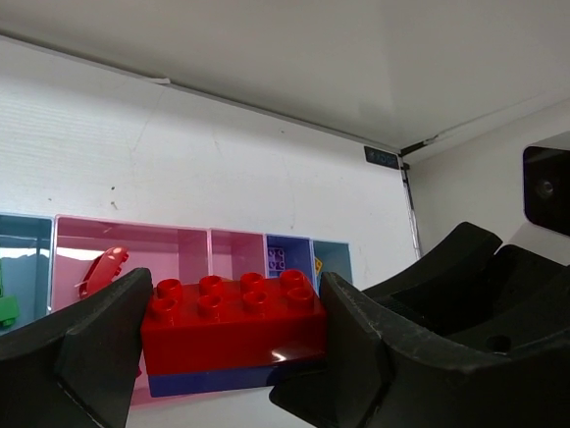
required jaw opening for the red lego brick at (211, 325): 3 cm
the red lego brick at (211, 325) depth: 13 cm
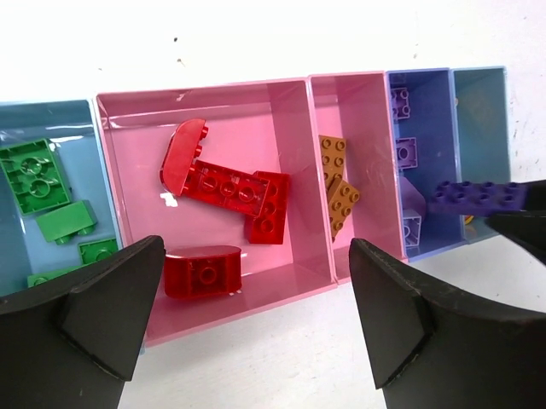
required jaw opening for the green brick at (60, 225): 2 cm
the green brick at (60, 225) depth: 23 cm
